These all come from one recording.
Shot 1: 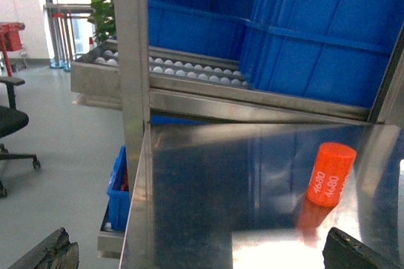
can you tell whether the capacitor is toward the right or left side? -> right
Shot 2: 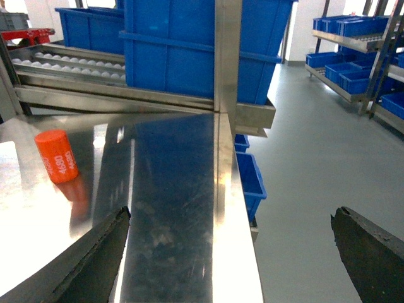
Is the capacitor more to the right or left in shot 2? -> left
